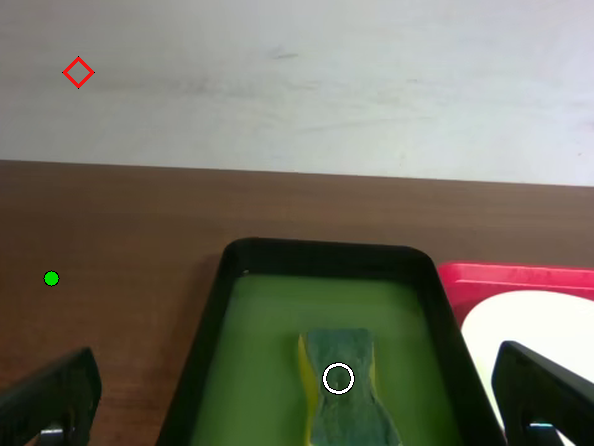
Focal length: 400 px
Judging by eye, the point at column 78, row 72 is 0.58 m from the camera.
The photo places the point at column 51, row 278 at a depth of 0.38 m.
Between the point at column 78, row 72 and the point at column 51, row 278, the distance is 0.34 m.
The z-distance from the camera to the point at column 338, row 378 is 0.26 m.
